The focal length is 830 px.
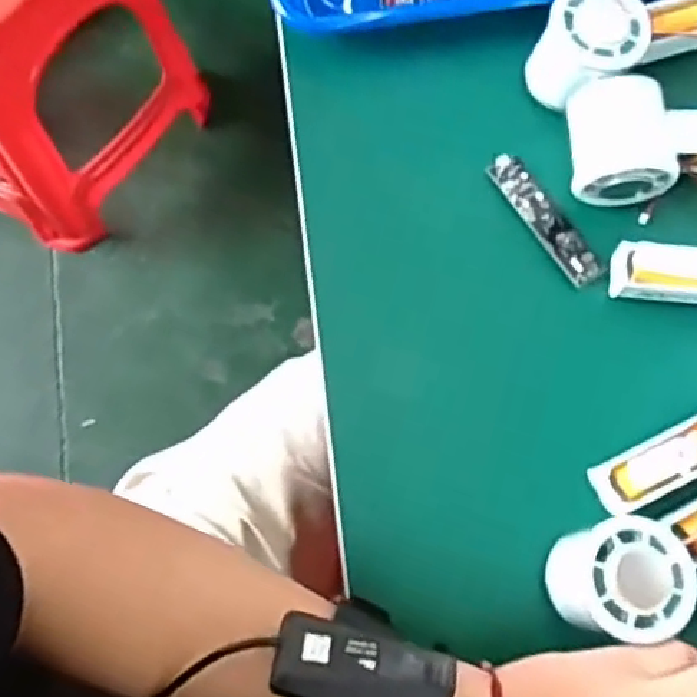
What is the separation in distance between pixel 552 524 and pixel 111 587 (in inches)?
10.37

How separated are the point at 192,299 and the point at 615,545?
3.475ft

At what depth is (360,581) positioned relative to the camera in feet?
1.562

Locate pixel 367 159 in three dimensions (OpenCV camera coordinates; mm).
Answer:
(12, -115, 503)

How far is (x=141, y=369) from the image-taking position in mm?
1214

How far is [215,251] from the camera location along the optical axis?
1394 mm

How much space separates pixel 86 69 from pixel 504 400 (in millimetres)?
1171

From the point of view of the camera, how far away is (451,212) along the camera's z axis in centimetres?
50.9

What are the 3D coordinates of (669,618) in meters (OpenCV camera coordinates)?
(0.153, 0.129, 0.407)

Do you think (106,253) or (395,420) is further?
(106,253)

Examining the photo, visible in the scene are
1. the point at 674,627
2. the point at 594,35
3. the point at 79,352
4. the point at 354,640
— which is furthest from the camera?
the point at 79,352

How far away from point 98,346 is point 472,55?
2.859 feet

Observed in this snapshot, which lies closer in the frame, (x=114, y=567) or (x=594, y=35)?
(x=114, y=567)

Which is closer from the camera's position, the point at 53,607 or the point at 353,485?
the point at 53,607

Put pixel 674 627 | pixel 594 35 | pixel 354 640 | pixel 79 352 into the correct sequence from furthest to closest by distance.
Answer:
pixel 79 352, pixel 594 35, pixel 674 627, pixel 354 640

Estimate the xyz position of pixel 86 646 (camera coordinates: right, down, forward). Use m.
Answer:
(-0.110, 0.125, 0.350)

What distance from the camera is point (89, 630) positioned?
0.351 meters

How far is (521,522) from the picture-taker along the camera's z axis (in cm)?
49.9

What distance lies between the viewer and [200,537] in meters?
0.379

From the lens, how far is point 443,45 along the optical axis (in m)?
0.519

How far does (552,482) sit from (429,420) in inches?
3.23

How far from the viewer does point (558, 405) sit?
0.506 metres

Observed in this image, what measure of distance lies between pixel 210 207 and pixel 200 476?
80.5cm
